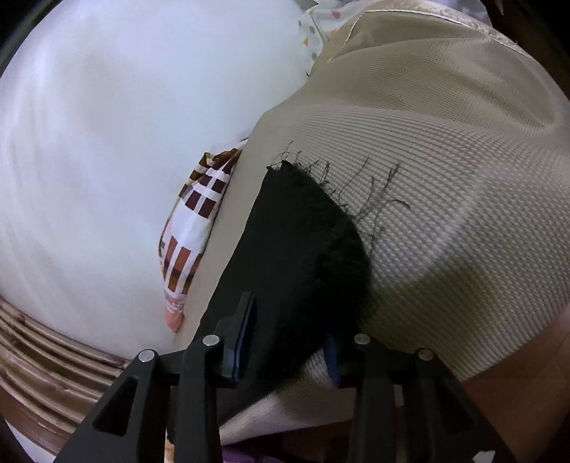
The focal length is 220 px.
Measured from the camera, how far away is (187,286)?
25.38 inches

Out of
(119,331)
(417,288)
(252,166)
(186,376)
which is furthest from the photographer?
(119,331)

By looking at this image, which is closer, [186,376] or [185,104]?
[186,376]

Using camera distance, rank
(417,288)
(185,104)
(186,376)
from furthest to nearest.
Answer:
(185,104) > (417,288) > (186,376)

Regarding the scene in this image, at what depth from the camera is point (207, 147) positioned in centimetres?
62.7

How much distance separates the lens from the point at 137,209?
67.0 cm

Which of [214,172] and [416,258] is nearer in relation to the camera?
[416,258]

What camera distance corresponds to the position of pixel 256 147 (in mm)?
418

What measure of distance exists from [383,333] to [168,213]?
0.790m

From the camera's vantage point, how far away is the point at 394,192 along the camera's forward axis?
0.334ft

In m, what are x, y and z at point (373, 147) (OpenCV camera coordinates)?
(0.057, -0.062, 0.124)

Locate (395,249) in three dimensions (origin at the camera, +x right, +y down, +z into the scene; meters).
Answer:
(0.053, 0.002, 0.095)

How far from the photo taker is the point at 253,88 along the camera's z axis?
1.796ft

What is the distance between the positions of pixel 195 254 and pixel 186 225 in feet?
0.287

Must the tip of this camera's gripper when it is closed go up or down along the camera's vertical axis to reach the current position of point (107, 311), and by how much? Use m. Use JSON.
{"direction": "down", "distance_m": 0.325}

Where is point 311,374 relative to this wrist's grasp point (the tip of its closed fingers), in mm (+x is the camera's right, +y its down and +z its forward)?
(13, 31, -29)

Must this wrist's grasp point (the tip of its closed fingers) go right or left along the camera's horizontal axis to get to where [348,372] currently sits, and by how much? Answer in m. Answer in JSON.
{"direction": "right", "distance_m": 0.022}

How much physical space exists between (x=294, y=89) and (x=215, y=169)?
0.358m

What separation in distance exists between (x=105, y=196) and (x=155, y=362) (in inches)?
33.10

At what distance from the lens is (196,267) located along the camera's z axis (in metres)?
0.623

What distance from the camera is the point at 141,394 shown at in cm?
4.7

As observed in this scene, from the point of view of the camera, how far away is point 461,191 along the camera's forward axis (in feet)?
0.223

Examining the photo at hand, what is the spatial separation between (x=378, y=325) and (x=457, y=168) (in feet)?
0.273

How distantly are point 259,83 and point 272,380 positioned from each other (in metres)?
0.719

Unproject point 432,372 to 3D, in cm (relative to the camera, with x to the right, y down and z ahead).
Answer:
(5.3, 4.5, 5.5)

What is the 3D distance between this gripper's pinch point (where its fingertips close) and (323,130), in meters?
0.160

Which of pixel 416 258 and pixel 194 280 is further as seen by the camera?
pixel 194 280
